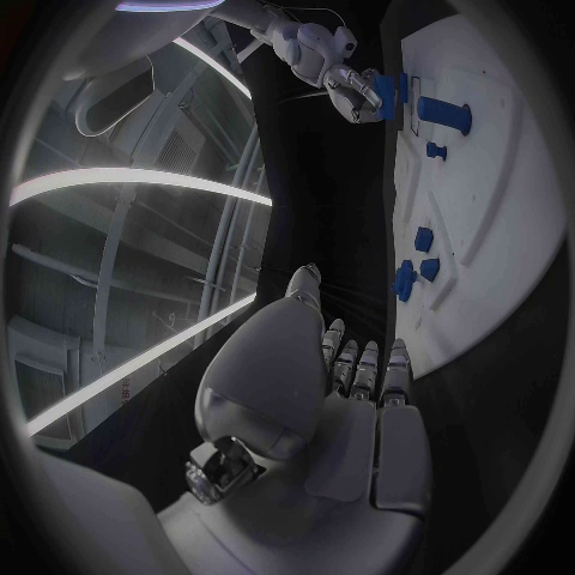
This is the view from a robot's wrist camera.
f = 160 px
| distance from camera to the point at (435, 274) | 10.5 centimetres |
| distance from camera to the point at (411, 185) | 16.7 centimetres |
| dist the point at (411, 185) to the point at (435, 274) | 12.5 centimetres |
